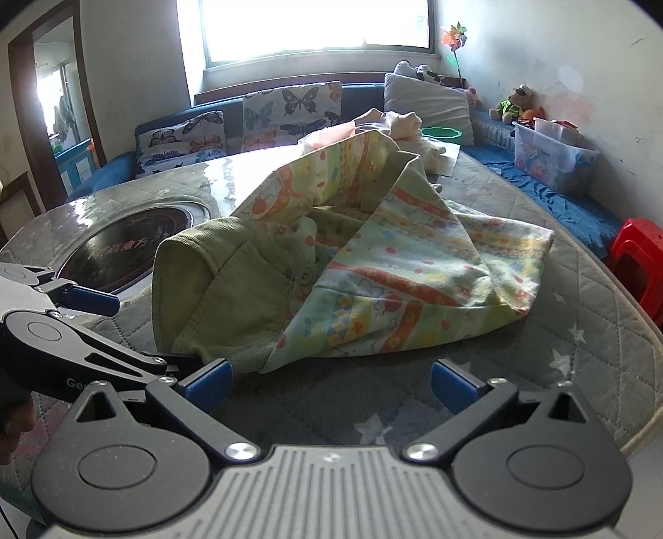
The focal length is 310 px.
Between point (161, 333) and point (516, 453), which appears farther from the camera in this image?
point (161, 333)

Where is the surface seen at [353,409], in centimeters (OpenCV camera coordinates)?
(1.3, 7.3, 17.5)

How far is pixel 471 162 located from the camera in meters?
0.50

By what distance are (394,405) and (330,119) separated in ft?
6.18

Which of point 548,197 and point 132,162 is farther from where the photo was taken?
point 132,162

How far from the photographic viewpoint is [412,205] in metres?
0.30

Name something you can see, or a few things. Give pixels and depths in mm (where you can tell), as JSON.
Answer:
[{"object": "plastic bin", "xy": [551, 162], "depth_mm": 1092}, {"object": "red stool", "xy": [638, 257]}]

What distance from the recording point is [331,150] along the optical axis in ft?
0.99

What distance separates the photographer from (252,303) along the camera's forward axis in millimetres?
222

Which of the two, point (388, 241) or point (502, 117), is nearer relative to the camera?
point (388, 241)

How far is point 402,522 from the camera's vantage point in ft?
0.12

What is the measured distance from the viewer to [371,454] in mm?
55

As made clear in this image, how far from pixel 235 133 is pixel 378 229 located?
1821 millimetres

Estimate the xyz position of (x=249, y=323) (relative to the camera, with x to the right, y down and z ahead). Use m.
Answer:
(-0.059, 0.026, 0.214)

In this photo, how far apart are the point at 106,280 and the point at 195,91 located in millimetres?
2194

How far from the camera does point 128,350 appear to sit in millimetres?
129

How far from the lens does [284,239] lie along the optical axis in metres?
0.26

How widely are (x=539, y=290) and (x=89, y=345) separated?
33.8 centimetres
